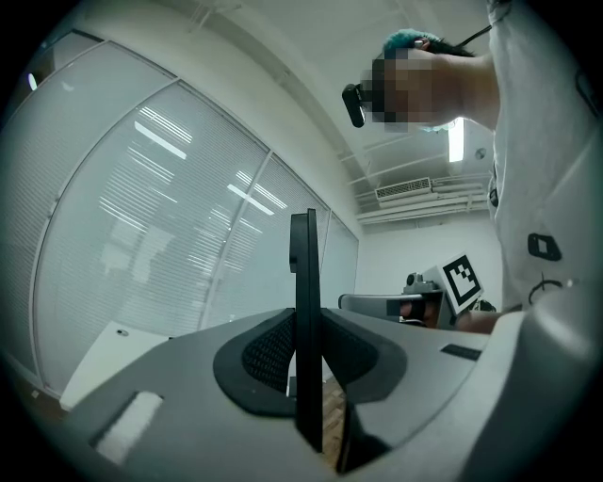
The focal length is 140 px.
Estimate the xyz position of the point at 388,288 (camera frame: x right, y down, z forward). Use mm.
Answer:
(1405, 794, 2073)

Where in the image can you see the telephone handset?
(303, 283)

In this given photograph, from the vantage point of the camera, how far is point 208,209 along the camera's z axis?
82.1cm

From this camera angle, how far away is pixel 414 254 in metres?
2.114

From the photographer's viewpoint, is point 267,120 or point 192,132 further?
point 267,120

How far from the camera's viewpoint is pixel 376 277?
2.266 meters

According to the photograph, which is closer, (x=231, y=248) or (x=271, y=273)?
(x=231, y=248)

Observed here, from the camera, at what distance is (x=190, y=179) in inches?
28.59

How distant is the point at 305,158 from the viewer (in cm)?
159.6

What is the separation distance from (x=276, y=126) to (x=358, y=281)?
2.570 m

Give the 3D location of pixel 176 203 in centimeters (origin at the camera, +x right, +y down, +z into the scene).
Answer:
(-75.0, -21.8, 66.6)

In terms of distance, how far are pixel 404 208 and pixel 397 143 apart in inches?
41.18

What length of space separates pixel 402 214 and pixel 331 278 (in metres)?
1.688

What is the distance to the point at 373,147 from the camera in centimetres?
182.5

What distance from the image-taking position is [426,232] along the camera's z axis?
215.1 cm

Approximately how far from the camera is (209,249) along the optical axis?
81.4 centimetres

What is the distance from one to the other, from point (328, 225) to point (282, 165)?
0.944m
